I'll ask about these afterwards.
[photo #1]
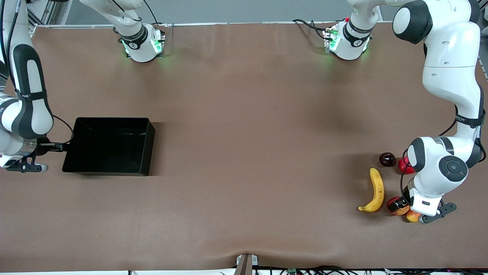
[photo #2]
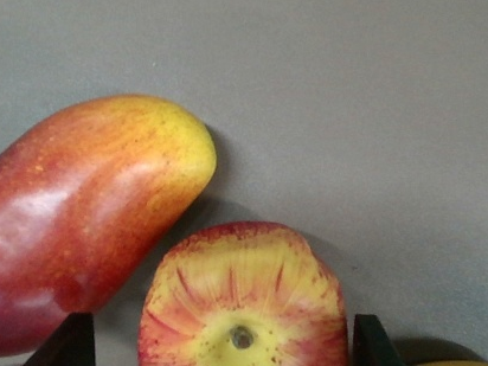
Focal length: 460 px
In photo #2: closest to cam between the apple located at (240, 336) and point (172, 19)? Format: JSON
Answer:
{"answer": "apple located at (240, 336)"}
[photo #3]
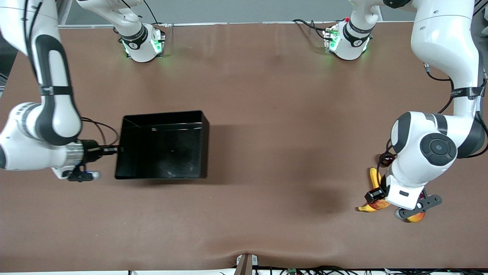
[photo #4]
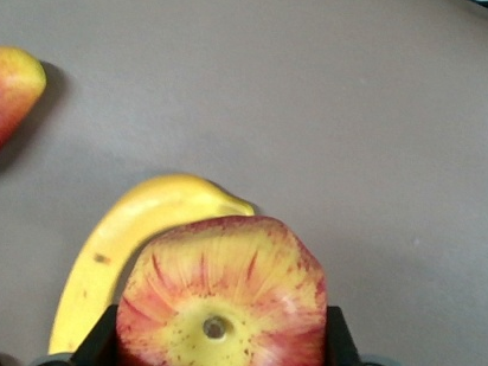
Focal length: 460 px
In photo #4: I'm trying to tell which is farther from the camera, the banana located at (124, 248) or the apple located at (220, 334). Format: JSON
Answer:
{"answer": "banana"}
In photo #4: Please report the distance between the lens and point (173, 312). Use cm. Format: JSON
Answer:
{"answer_cm": 13.1}
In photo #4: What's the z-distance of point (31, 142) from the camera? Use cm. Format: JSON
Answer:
{"answer_cm": 36.8}
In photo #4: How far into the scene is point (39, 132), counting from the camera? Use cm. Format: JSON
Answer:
{"answer_cm": 36.7}
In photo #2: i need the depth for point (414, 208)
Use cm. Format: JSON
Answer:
{"answer_cm": 19.4}
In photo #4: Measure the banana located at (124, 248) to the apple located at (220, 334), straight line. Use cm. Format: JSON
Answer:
{"answer_cm": 21.0}
